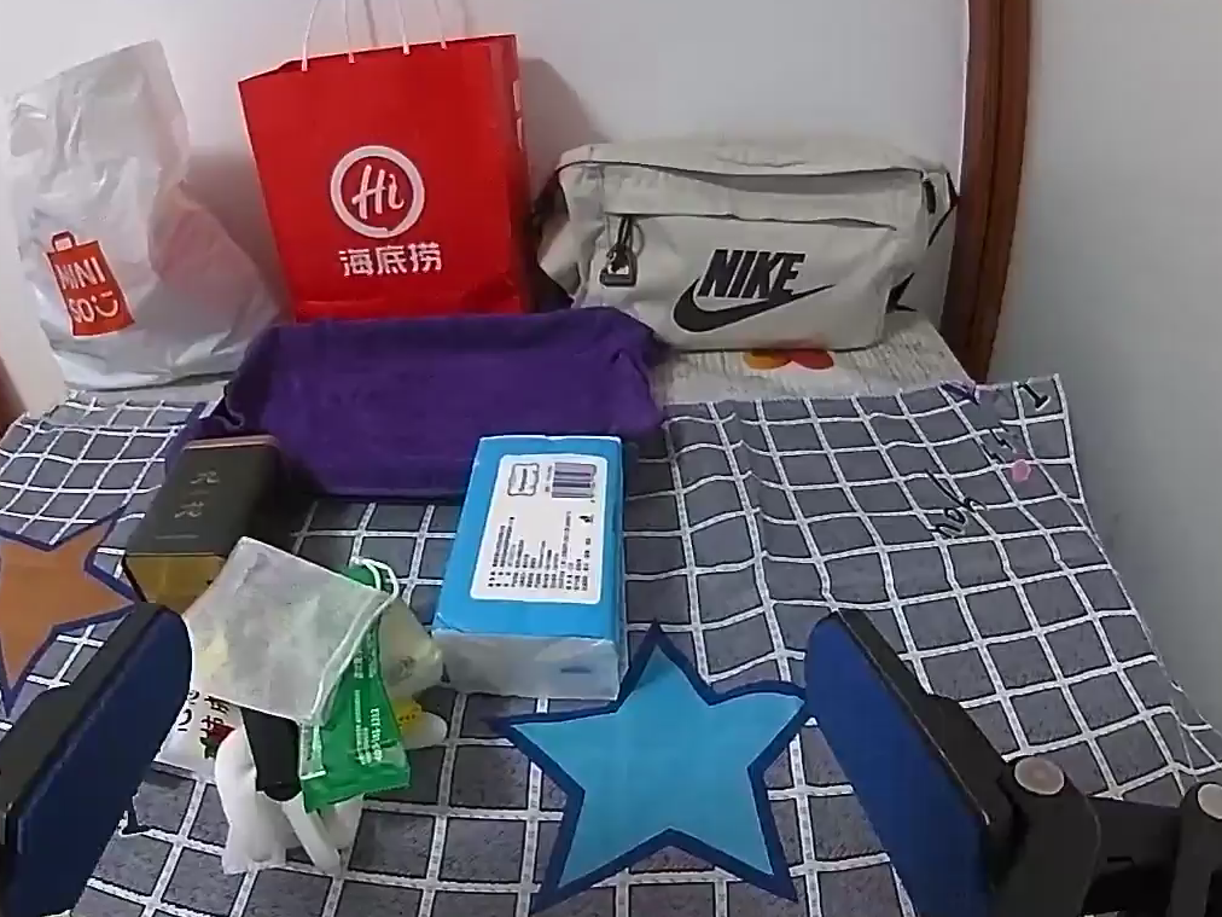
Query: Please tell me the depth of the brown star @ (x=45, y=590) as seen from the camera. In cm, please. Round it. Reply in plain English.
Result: From the viewpoint of this photo, the brown star @ (x=45, y=590) is 45 cm away.
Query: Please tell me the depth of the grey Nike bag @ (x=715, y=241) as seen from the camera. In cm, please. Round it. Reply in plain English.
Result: From the viewpoint of this photo, the grey Nike bag @ (x=715, y=241) is 60 cm away.
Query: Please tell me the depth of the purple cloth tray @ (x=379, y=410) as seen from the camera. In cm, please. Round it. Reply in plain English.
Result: From the viewpoint of this photo, the purple cloth tray @ (x=379, y=410) is 61 cm away.
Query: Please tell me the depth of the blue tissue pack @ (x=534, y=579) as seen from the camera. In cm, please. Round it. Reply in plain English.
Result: From the viewpoint of this photo, the blue tissue pack @ (x=534, y=579) is 36 cm away.
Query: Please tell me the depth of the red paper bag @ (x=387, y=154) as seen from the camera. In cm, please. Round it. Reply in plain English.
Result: From the viewpoint of this photo, the red paper bag @ (x=387, y=154) is 61 cm away.
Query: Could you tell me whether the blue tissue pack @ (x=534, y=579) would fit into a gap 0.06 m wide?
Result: No.
